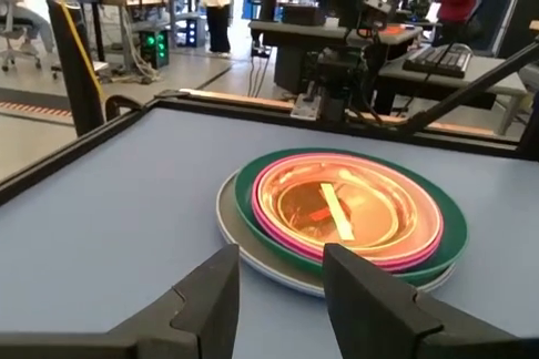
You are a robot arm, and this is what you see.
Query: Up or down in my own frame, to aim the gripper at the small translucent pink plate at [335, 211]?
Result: You'd move down.
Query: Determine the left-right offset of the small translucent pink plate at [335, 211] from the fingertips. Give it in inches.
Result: Probably 3.2 inches right.
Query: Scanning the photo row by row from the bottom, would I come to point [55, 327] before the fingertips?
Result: Yes.
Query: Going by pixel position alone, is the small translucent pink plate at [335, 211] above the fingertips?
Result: Yes.
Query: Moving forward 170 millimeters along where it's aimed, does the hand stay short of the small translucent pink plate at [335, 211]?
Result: Yes
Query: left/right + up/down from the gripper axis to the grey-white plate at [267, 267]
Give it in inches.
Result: Shift 0.3 inches right and 4.3 inches down.
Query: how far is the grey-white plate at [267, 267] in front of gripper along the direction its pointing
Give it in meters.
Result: 0.187 meters forward.
